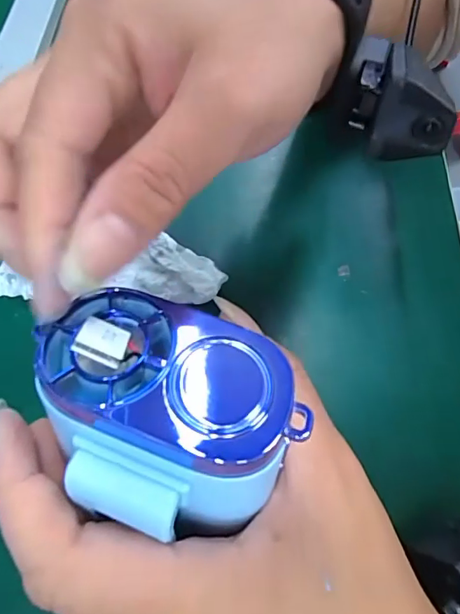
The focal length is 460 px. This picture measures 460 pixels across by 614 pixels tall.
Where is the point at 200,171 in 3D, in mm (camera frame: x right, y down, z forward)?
(-8, -38, 117)

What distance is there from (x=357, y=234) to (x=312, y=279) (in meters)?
0.04

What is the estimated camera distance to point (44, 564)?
0.12 m

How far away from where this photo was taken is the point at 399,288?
26.6 centimetres

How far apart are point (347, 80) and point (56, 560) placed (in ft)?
0.57

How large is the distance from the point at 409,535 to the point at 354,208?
154 millimetres

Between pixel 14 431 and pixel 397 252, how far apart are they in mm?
212

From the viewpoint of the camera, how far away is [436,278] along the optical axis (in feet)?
0.86

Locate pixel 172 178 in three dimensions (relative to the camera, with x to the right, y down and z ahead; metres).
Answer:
(-0.015, -0.034, 0.110)

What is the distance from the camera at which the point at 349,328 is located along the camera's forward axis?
0.27 meters

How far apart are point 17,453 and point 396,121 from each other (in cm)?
15.9

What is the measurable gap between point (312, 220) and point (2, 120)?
181 millimetres

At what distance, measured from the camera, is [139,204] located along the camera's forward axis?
0.11 metres

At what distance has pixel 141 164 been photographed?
108 millimetres

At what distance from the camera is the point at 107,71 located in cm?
10.9

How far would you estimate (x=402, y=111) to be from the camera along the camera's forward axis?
0.504 ft

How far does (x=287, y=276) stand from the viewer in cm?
27.2

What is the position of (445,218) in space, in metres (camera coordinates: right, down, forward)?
(0.121, -0.054, 0.253)
